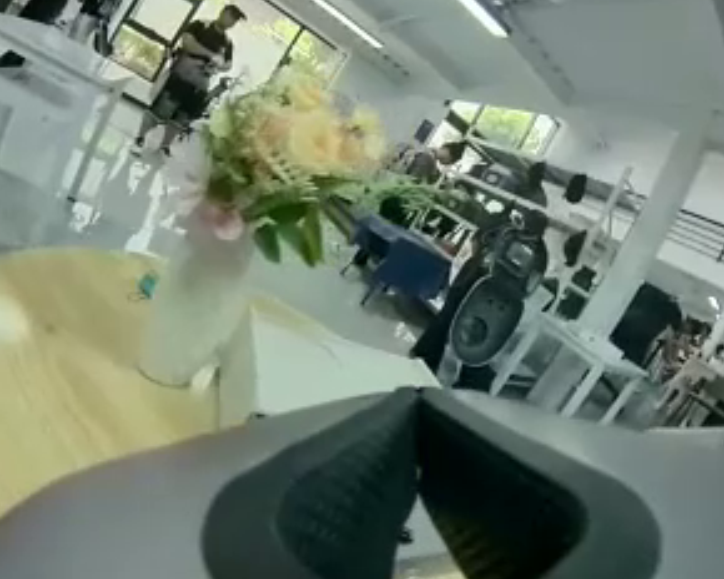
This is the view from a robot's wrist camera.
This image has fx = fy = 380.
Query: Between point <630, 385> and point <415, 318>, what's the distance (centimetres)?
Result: 183.1 centimetres
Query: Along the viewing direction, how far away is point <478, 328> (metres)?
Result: 1.986 metres
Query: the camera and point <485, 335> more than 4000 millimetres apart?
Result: no
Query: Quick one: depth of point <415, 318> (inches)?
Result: 134.2 inches
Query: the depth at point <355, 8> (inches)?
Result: 146.7 inches
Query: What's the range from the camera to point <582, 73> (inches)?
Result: 109.5 inches
